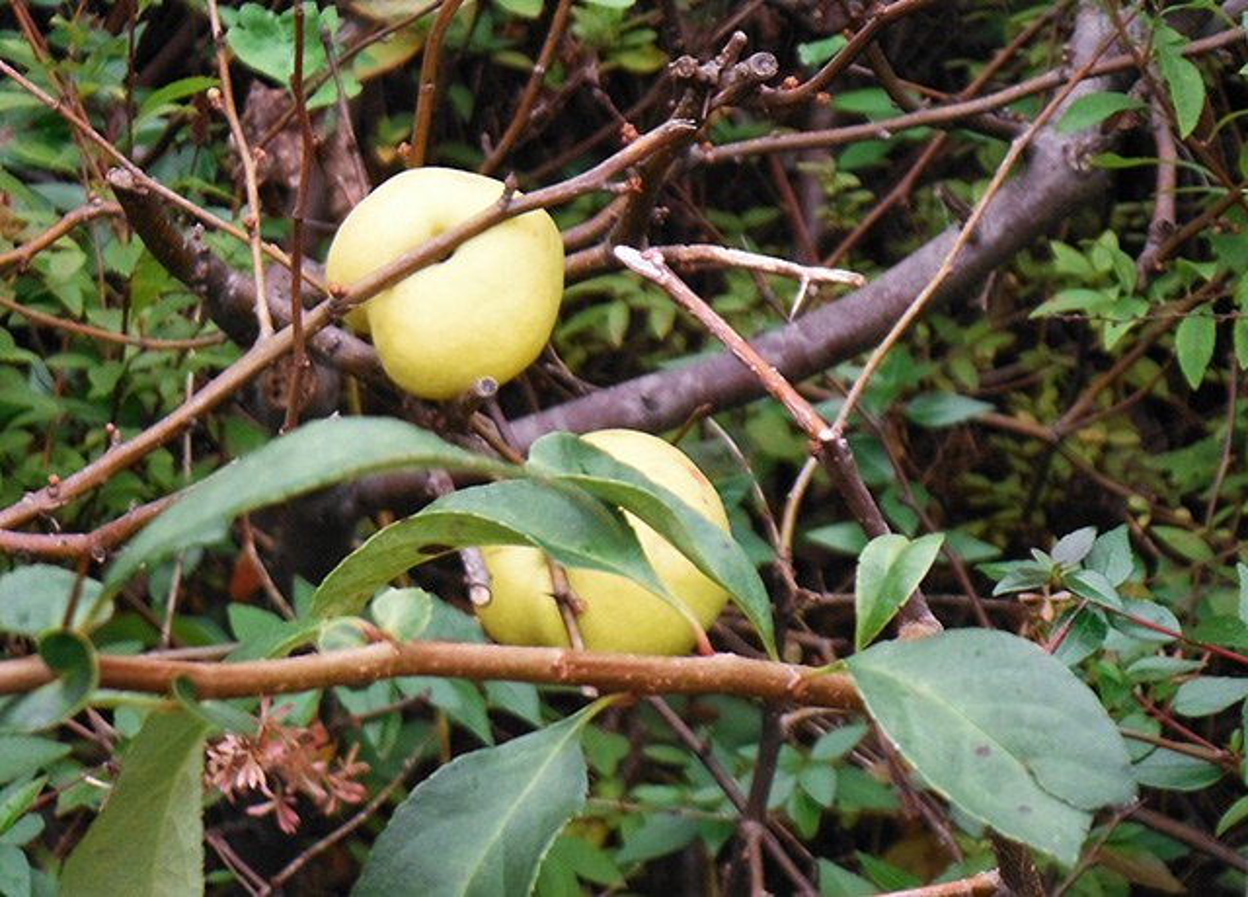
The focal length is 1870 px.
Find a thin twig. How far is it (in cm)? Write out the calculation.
Location: (962, 242)
Endpoints: (833, 429), (1110, 36)
Apparent span = sqrt((1110 - 833)**2 + (429 - 36)**2) = 481 px
True span ~ 12.6 cm
Distance = focal length * true span / apparent span = 1870 * 12.6 / 481 = 49.0 cm
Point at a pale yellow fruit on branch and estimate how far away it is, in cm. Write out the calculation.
Location: (611, 591)
Endpoints: (509, 644), (718, 496)
Apparent span = sqrt((718 - 509)**2 + (644 - 496)**2) = 256 px
True span ~ 6.3 cm
Distance = focal length * true span / apparent span = 1870 * 6.3 / 256 = 46.0 cm
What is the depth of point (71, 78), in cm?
61.0
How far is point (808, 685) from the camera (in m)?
0.348
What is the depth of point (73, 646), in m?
0.300
